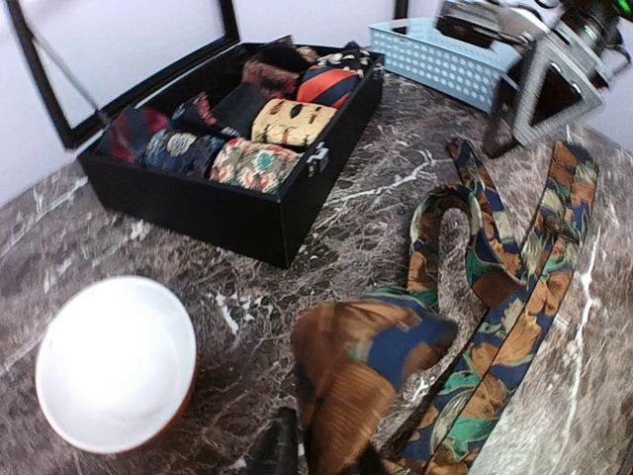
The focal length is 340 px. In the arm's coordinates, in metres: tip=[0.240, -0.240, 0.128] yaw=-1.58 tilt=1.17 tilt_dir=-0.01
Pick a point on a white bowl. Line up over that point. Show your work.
White bowl: pixel (115, 368)
Where the gripper would land: (316, 459)
Error right in the picture ≈ -0.143 m
Error up in the picture ≈ 0.050 m
Picture right, in the arm's axes = (cos(yaw), sin(yaw)) = (cos(-1.58), sin(-1.58)) = (-0.009, -1.000)
Picture up, in the arm's axes = (-sin(yaw), cos(yaw)) = (1.000, -0.009)
Move = error right · picture right + error up · picture up = -0.143 · (-0.009, -1.000) + 0.050 · (1.000, -0.009) = (0.051, 0.143) m
Goal = tip + move = (0.240, -0.240) + (0.051, 0.143) = (0.291, -0.097) m
Distance to move = √(0.051² + 0.143²) = 0.152 m
Lined up already (within 0.02 m)? 0.152 ≥ 0.02, so no
